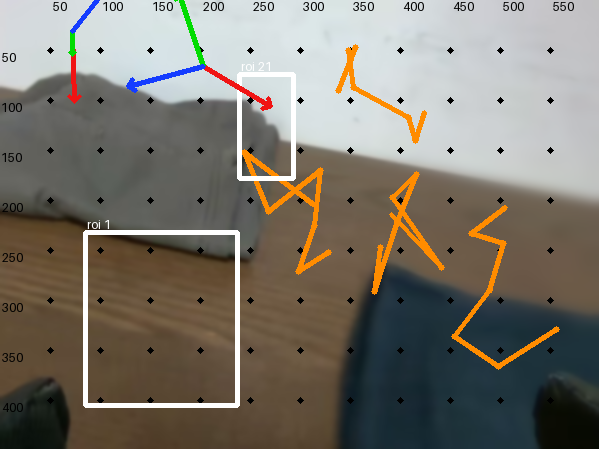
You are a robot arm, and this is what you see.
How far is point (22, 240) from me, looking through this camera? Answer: The distance between the lens and point (22, 240) is 0.371m.
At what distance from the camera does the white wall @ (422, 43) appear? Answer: Measured from the camera, the white wall @ (422, 43) is 0.522m away.
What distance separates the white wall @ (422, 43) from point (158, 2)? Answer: Measured in 3D, the distance from the white wall @ (422, 43) to point (158, 2) is 0.282m.
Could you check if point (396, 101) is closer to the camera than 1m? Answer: yes
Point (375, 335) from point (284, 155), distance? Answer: Between point (375, 335) and point (284, 155), the distance is 0.281m.
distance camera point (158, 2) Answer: Looking through the camera, point (158, 2) is about 0.522m away.
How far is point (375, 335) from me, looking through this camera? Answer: From the viewpoint of this photo, point (375, 335) is 0.343m away.
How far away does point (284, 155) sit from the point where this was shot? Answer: By my estimate, point (284, 155) is 0.567m from the camera.
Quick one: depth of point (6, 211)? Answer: By my estimate, point (6, 211) is 0.394m from the camera.
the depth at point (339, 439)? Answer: The camera sees point (339, 439) at a depth of 0.272m.
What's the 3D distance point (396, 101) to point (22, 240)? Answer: Measured point to point, point (396, 101) and point (22, 240) are 0.397m apart.
